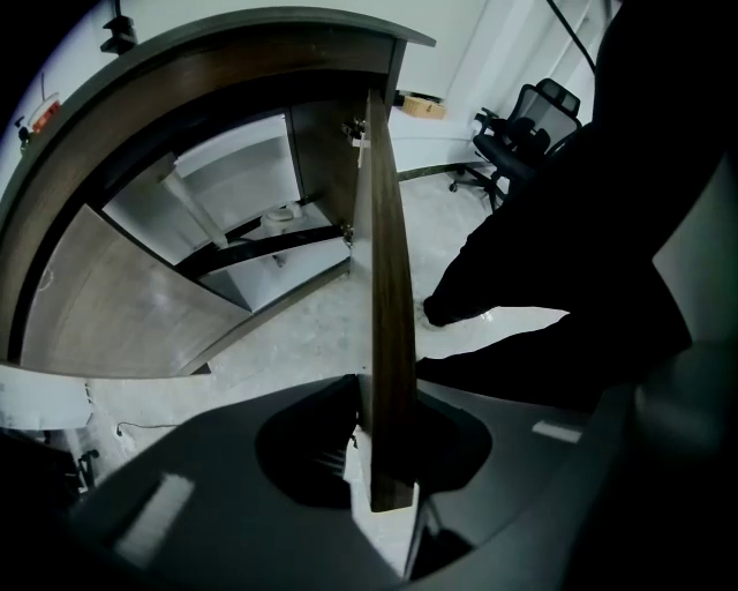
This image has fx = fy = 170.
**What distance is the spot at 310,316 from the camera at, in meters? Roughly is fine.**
The spot at 310,316 sits about 0.67 meters away.

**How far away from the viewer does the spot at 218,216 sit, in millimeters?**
I'd estimate 555 millimeters.

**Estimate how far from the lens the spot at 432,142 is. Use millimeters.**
The camera is 947 millimeters from the spot at 432,142.

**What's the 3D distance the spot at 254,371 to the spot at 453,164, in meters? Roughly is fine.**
That's roughly 1.95 meters.

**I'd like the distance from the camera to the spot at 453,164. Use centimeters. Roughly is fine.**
The spot at 453,164 sits about 122 centimeters away.

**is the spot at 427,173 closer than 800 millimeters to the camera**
No.

